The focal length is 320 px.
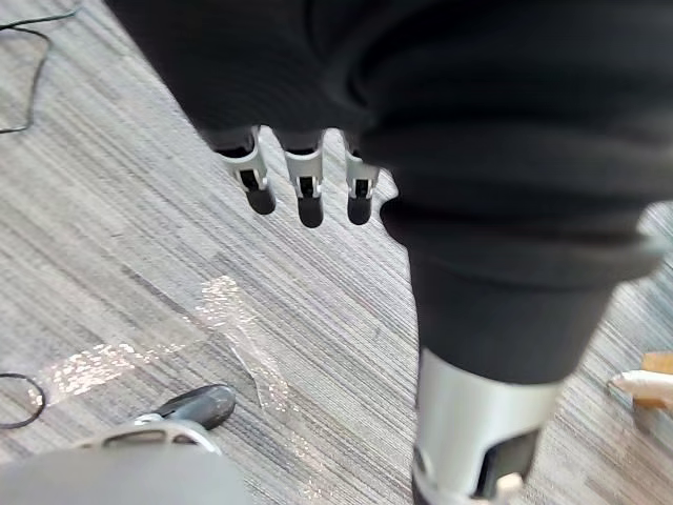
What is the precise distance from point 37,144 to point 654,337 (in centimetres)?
152.0

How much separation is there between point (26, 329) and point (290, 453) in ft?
1.51

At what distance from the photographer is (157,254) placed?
1.798ft

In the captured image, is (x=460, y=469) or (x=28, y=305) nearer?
(x=460, y=469)

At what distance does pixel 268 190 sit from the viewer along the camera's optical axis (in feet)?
0.57

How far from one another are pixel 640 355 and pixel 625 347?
6.7 centimetres

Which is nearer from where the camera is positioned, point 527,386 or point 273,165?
point 527,386

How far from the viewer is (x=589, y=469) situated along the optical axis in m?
0.74

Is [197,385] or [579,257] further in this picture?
[197,385]

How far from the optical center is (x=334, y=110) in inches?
2.95

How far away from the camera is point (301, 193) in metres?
0.18

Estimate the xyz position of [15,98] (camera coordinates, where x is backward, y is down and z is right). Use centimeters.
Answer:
(-52.6, -28.4, -56.0)

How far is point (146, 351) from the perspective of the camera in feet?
1.72

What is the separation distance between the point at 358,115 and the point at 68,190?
2.154 feet

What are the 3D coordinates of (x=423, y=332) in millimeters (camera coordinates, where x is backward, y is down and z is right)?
(-73, 16, 18)

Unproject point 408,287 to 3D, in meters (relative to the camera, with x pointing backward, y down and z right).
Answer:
(-0.667, 0.048, 0.133)

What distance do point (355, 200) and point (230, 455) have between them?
53.4cm

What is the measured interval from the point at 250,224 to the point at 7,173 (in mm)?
388

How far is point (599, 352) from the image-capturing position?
82.7 centimetres

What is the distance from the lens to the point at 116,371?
508 mm

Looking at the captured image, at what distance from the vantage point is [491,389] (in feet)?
0.21
